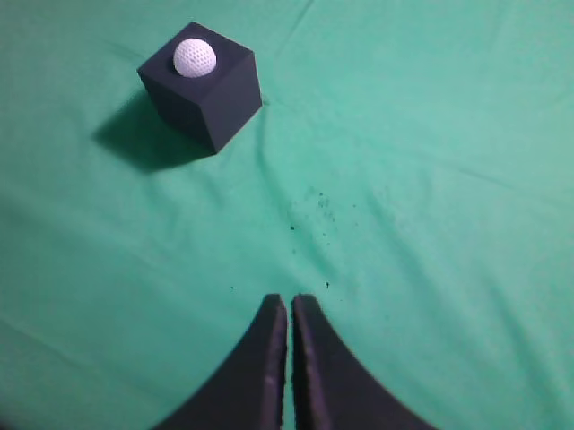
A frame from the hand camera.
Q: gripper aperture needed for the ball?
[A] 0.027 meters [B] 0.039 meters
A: B
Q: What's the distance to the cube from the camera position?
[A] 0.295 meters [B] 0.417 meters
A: B
